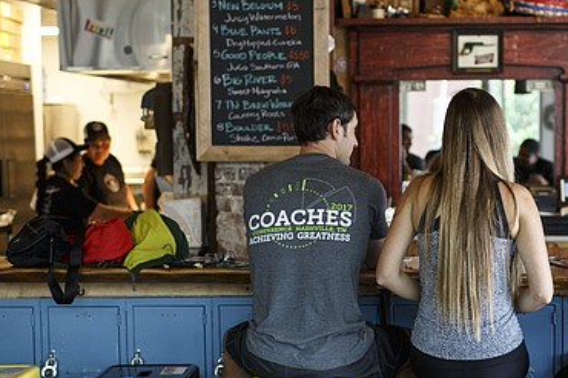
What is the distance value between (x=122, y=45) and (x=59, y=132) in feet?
8.86

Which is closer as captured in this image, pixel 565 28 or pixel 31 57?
pixel 565 28

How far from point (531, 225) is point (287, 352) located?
84cm

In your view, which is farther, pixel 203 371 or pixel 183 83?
pixel 183 83

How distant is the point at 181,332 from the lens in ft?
13.3

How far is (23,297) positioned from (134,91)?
6.13m

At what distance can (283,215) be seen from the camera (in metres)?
3.42

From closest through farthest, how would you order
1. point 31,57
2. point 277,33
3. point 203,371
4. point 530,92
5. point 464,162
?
1. point 464,162
2. point 203,371
3. point 277,33
4. point 530,92
5. point 31,57

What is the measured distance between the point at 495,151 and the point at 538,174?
138 inches

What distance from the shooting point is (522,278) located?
3.64 m

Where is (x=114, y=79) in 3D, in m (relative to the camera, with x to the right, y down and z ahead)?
(-1.49, -0.96, 10.07)

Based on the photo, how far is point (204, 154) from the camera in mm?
5628

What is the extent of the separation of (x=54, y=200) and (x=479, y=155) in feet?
12.7

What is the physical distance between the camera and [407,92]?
6.72 meters

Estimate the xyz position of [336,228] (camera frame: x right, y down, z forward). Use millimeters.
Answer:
(163, 120, 3400)

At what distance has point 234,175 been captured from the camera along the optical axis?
5.68m

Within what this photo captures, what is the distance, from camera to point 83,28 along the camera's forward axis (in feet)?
24.2

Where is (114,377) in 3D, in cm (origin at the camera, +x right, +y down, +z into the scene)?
(-54, 60, 357)

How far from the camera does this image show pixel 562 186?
6.47 m

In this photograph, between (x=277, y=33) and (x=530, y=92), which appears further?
(x=530, y=92)

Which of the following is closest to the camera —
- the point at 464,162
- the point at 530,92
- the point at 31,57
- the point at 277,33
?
the point at 464,162

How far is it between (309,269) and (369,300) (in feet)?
1.99

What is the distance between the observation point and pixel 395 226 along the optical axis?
3.36 meters
